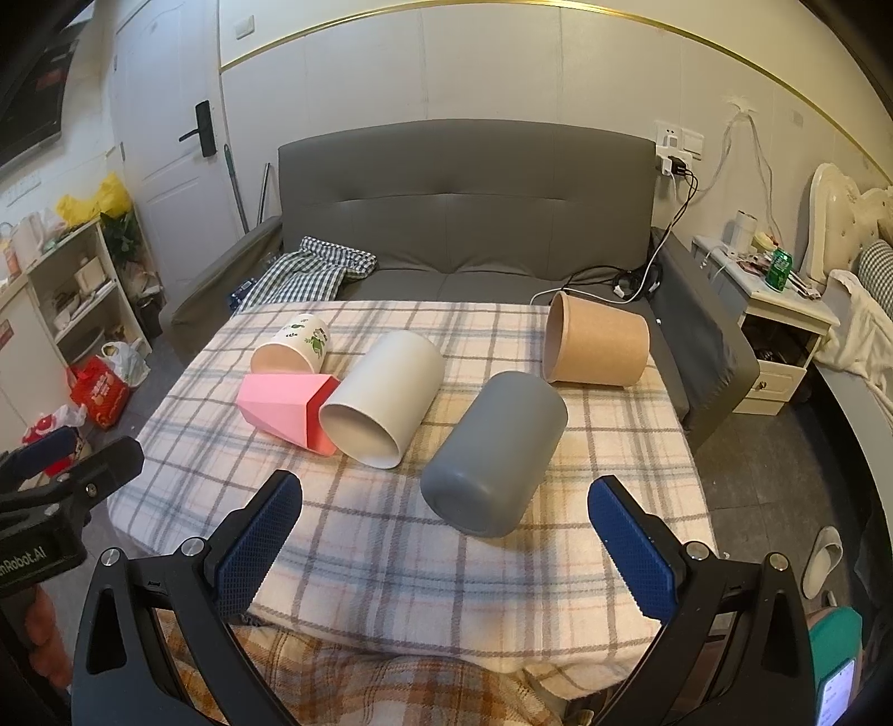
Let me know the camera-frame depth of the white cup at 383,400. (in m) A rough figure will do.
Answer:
0.23 m
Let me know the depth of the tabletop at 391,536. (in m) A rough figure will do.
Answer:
0.22 m
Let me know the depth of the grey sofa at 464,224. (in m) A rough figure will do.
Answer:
0.89 m
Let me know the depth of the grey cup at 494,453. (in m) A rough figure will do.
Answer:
0.20 m
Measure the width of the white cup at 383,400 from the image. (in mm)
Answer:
67 mm
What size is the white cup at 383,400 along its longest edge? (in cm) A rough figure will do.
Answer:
12 cm
